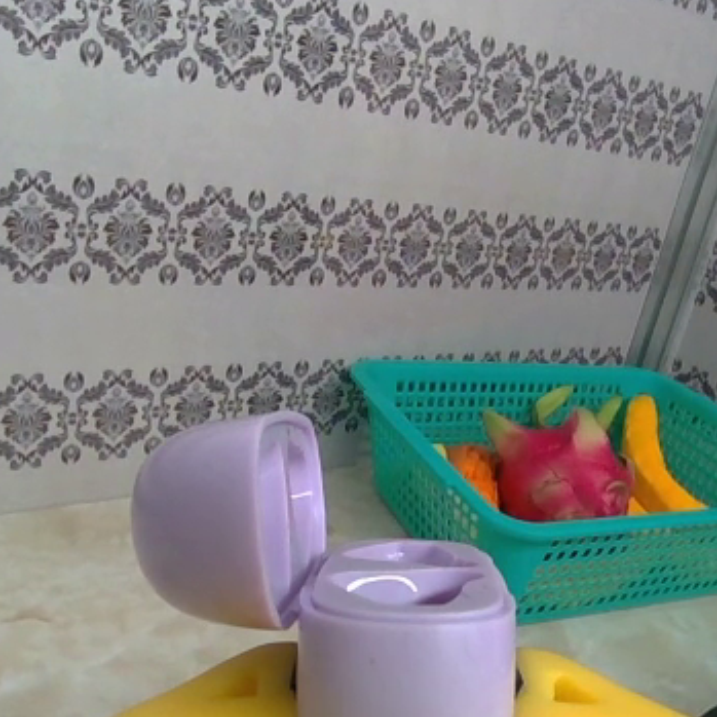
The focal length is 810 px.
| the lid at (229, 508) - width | 21 mm. |
